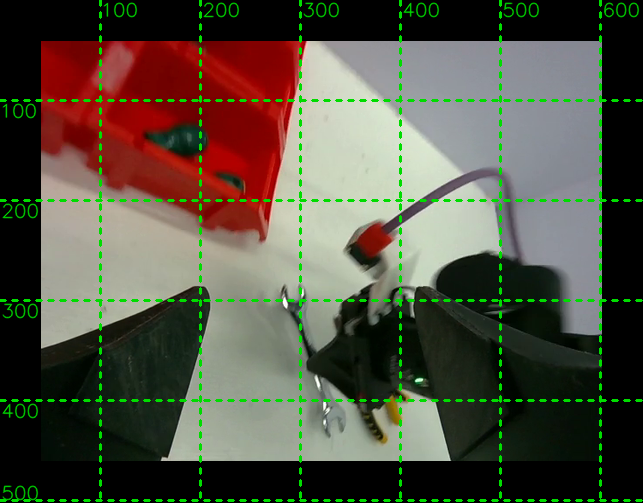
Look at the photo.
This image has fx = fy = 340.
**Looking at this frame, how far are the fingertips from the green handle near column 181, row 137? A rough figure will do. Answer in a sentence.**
It's 25 cm.

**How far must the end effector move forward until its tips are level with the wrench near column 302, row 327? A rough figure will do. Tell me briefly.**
Approximately 10 cm.

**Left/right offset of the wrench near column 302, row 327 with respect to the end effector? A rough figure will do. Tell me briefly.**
Just about 2 cm to the left.

